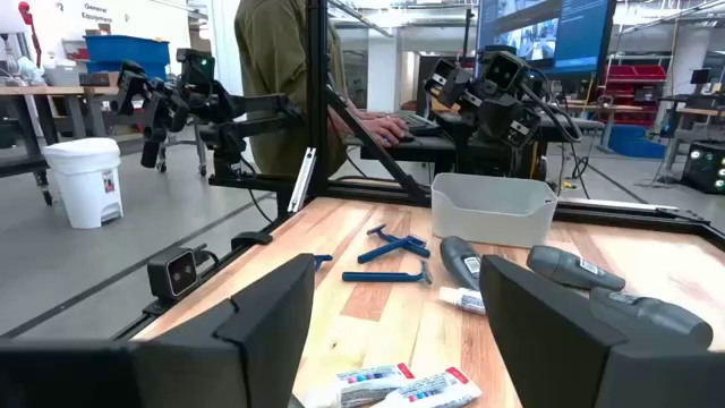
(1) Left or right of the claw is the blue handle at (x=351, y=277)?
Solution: left
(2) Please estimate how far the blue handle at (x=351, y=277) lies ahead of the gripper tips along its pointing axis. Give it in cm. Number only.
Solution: 32
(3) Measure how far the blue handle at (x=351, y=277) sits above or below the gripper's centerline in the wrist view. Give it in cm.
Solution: 20 down
